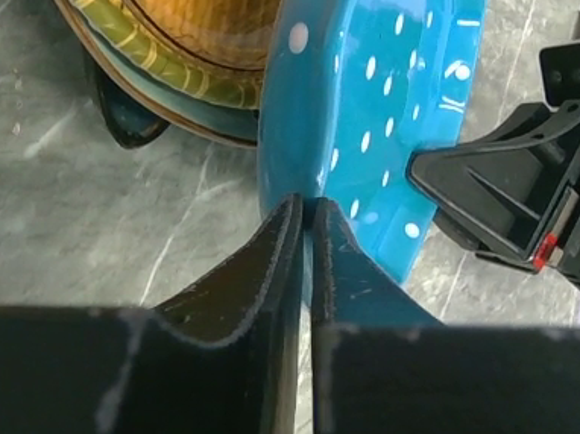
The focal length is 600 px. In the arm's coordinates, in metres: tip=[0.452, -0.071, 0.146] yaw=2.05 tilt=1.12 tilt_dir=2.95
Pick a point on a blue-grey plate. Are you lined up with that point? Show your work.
Blue-grey plate: at (380, 15)
Going straight down, the gripper lands at: (313, 210)
Gap right in the image ≈ 0.084 m
Gap up in the image ≈ 0.058 m
Image right, in the arm's axes = (cos(yaw), sin(yaw)) = (cos(2.05), sin(2.05)) = (-0.461, 0.887)
Image up, in the arm's axes = (-sin(yaw), cos(yaw)) = (-0.887, -0.461)
Move = gap right × image right + gap up × image up = 0.084 × (-0.461, 0.887) + 0.058 × (-0.887, -0.461) = (-0.090, 0.048) m
Goal = tip + move = (0.452, -0.071) + (-0.090, 0.048) = (0.362, -0.023) m
Distance to move = √((-0.090)² + 0.048²) = 0.102 m
Lined up (within 0.02 m)? 0.102 ≥ 0.02, so no
